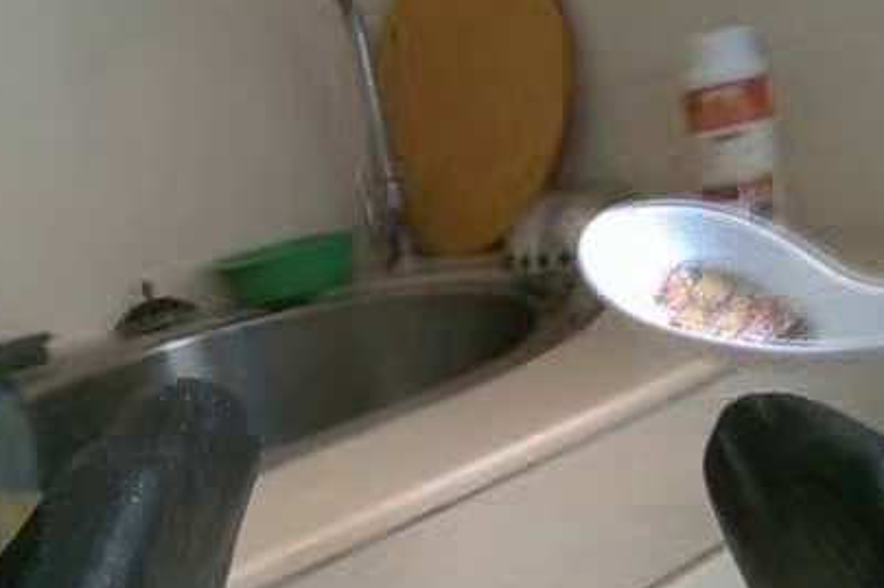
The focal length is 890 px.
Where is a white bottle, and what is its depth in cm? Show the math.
Pixel: (731, 112)
Opposite edges: (689, 128), (776, 118)
Apparent size = sqrt((776 - 689)^2 + (128 - 118)^2) = 88 px
Physical size: about 4.9 cm
Distance from the camera = focal length * physical size / apparent size = 890 * 4.9 / 88 = 49.6 cm
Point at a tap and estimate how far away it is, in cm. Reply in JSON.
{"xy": [381, 193], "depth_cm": 85.4}
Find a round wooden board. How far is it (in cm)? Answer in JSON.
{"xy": [462, 145], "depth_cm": 81.0}
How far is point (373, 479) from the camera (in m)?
0.315
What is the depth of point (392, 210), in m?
0.848
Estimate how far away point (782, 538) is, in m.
0.085
